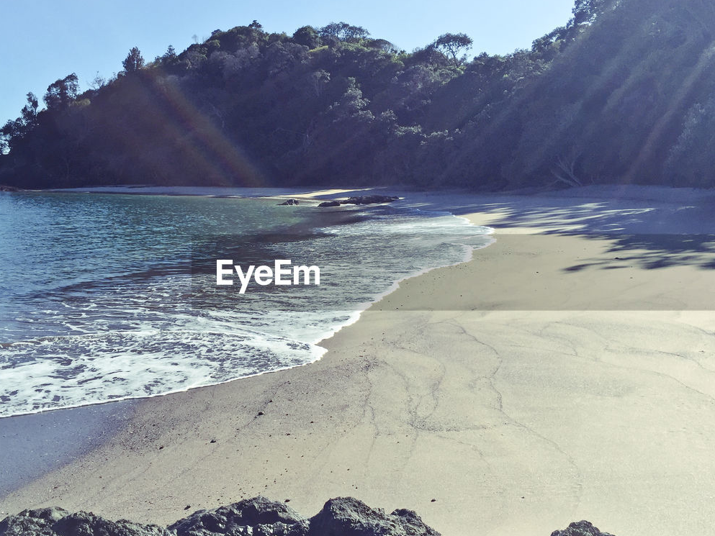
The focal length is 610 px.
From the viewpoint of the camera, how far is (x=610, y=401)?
13.4 ft

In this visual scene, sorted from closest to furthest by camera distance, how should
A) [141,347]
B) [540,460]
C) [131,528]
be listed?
[131,528] < [540,460] < [141,347]

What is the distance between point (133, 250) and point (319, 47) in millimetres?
62540

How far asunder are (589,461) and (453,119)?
50.3 metres

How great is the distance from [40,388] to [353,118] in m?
49.8

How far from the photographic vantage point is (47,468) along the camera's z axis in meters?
3.46

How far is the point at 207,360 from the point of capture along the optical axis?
548 cm

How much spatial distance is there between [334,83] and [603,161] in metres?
40.6

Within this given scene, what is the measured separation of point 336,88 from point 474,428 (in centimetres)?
6242

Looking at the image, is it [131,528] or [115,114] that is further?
[115,114]

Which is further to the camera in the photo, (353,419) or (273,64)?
(273,64)

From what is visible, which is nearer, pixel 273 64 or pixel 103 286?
pixel 103 286

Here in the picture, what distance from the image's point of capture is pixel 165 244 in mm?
16162

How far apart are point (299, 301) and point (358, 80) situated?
5880 cm

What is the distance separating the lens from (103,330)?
6721 mm

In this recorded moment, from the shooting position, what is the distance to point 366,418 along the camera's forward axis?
3.95 m

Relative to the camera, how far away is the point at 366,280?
9.56m

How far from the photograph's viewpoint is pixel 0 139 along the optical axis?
256 ft

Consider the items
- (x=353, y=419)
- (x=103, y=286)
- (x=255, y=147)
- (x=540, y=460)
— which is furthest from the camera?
(x=255, y=147)

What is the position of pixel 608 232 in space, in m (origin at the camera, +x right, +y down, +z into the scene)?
(5.76, -0.82, 14.42)

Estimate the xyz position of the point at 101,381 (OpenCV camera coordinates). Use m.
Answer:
(-2.12, 0.94, 4.98)

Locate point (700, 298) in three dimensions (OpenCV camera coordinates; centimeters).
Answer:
(381, 34, 702)

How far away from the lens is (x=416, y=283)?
896 cm
